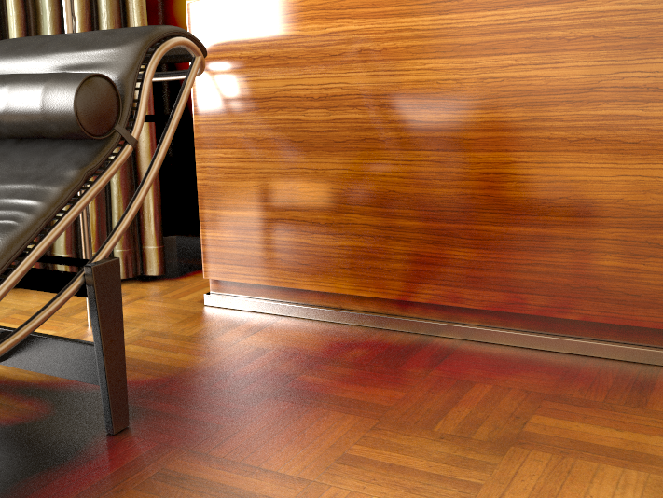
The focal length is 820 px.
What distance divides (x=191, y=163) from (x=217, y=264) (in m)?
0.65

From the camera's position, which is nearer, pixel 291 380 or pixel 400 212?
pixel 291 380

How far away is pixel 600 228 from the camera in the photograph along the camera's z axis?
1860 mm

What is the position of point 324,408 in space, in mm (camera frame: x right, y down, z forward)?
(-14, 321, 1720)

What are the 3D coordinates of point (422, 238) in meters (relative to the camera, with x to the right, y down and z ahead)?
(0.23, -0.03, 2.07)

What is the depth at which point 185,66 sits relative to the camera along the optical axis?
2852 millimetres

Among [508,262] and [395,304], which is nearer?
[508,262]

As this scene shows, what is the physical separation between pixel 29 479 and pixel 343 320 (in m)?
0.98

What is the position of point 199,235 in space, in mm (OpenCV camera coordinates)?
(-479, -49, 2979)

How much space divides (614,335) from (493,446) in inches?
21.5

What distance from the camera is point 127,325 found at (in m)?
2.32

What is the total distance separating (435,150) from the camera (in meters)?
2.00

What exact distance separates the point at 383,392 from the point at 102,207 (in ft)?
4.33

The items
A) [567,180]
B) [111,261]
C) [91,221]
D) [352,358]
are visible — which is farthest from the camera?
[91,221]

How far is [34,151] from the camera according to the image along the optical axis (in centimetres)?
166

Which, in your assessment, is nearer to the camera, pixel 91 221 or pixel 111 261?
pixel 111 261

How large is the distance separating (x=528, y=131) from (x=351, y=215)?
1.69ft

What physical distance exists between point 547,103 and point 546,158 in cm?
12

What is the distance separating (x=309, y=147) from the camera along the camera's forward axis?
2.17m

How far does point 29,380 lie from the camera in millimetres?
1934

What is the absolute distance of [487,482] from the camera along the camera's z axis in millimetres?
1415

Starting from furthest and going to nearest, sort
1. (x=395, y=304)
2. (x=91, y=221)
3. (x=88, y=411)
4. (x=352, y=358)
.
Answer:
(x=91, y=221)
(x=395, y=304)
(x=352, y=358)
(x=88, y=411)

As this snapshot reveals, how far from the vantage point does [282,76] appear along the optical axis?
2163 millimetres
